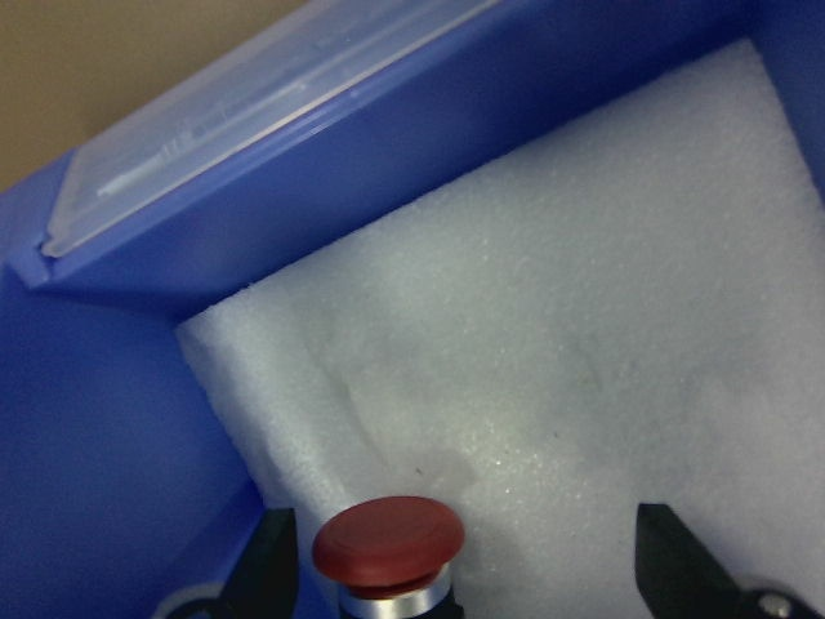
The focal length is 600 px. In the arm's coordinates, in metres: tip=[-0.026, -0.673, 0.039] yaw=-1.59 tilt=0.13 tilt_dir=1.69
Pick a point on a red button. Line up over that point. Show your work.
Red button: at (388, 542)
Where the gripper would land: (462, 526)
Gap right in the image ≈ -0.016 m
Gap up in the image ≈ 0.006 m, ignoring height (the point only appears below the landing spot because of the viewpoint)
Image right, in the arm's axes = (cos(yaw), sin(yaw)) = (cos(-1.59), sin(-1.59)) = (-0.019, -1.000)
Image up, in the arm's axes = (-sin(yaw), cos(yaw)) = (1.000, -0.019)
Move = gap right * image right + gap up * image up = -0.016 * (-0.019, -1.000) + 0.006 * (1.000, -0.019) = (0.006, 0.016) m
Goal = tip + move = (-0.026, -0.673) + (0.006, 0.016) = (-0.020, -0.657) m
Length of the move = sqrt(0.006^2 + 0.016^2) = 0.017 m
Already lined up (within 0.02 m)? 0.017 < 0.02, so yes
